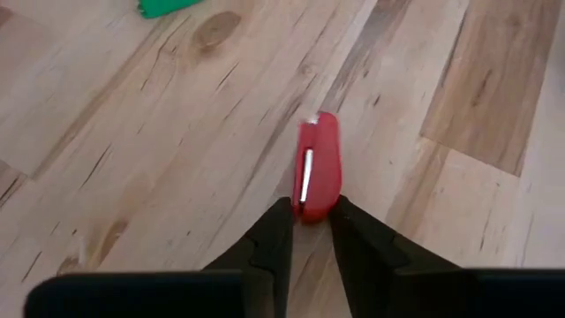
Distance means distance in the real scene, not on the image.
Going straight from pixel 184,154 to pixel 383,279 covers 89 mm.
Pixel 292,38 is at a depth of 136 mm.
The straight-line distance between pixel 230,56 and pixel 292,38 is 31 mm.
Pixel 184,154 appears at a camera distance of 118 mm.
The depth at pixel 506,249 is 108 mm.
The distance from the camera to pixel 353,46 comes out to 136 mm.
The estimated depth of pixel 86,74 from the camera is 128 mm.
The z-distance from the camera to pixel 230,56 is 132 mm.
